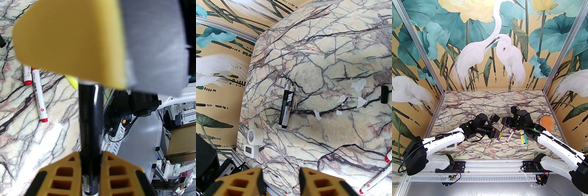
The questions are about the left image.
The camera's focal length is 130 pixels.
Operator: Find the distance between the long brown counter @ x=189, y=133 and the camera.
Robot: About 2453 millimeters
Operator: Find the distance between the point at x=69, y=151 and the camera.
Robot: About 261 millimeters
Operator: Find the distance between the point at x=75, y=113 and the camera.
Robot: About 300 millimeters
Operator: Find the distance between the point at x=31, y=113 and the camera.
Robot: About 219 millimeters
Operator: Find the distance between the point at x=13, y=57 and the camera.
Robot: About 207 millimeters
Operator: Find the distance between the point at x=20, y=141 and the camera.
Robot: About 188 millimeters
